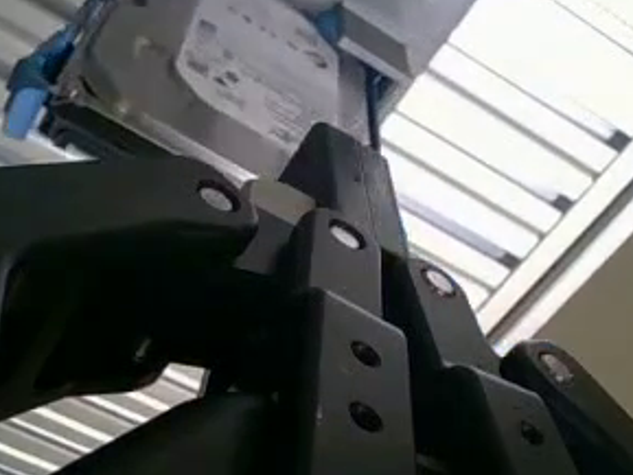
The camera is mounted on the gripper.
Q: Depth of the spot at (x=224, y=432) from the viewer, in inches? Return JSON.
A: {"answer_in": 3.3}
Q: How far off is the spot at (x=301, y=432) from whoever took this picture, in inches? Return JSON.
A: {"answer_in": 3.0}
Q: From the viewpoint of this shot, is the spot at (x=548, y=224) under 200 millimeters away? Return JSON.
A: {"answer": false}
